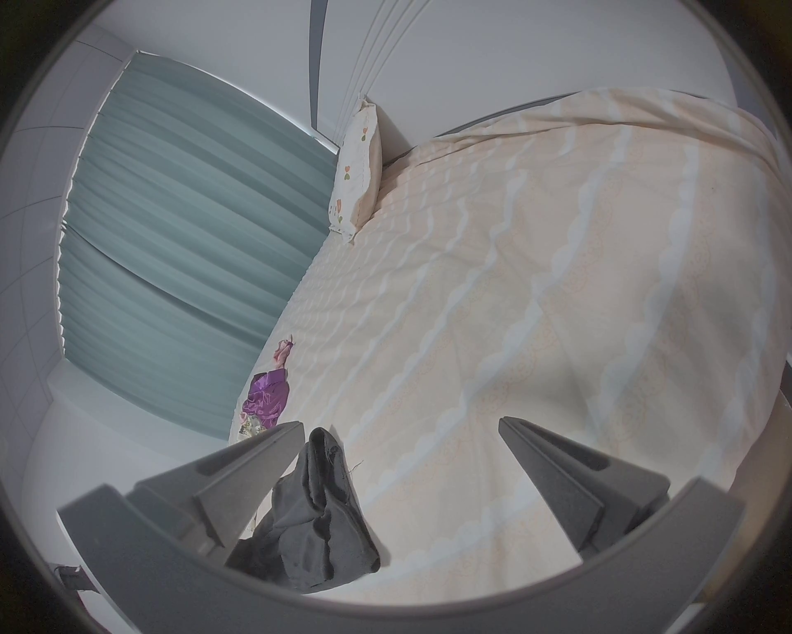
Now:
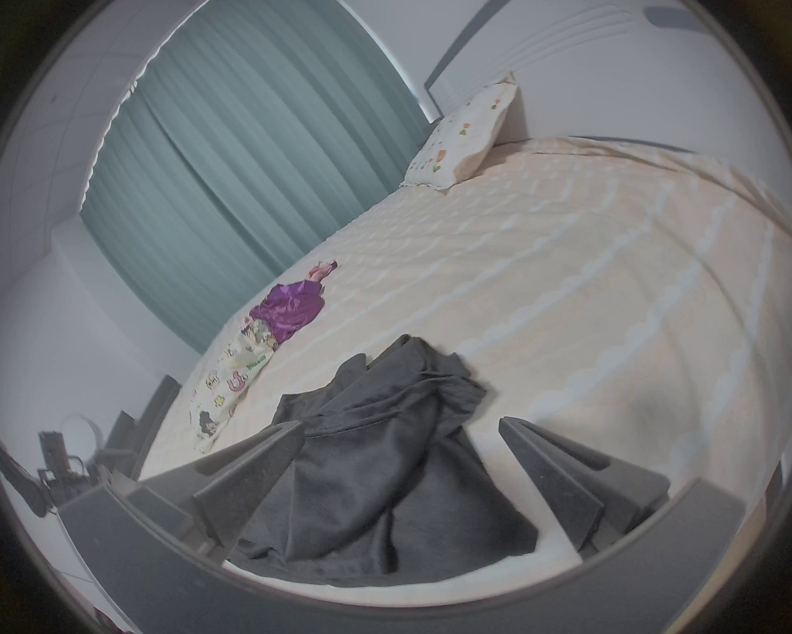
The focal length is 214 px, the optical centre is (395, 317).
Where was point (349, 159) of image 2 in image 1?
[279, 220]
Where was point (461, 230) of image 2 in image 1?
[356, 300]
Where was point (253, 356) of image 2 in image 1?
hidden
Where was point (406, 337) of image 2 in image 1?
[320, 430]
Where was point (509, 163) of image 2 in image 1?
[399, 186]
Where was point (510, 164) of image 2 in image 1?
[399, 188]
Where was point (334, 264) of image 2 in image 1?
[290, 342]
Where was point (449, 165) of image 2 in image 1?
[346, 214]
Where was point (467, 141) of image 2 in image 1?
[353, 184]
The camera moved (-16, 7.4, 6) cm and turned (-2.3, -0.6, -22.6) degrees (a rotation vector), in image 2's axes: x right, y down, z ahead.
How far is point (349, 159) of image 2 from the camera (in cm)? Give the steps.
Match in image 1: (279, 220)
Lens distortion: too large to triangulate
Estimated depth ≈ 124.2 cm
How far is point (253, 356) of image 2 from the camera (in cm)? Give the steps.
Match in image 1: hidden, so can't triangulate
Estimated depth ≈ 40.2 cm
